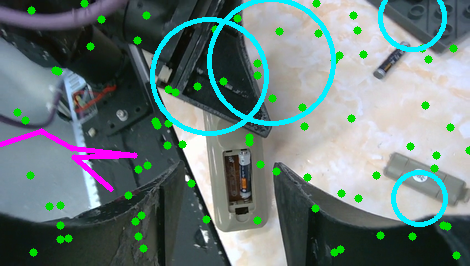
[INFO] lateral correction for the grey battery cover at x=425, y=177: Right.
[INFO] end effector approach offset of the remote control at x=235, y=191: 2 centimeters.
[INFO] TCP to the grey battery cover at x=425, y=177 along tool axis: 2 centimeters.
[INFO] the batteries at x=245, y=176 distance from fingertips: 6 centimeters.
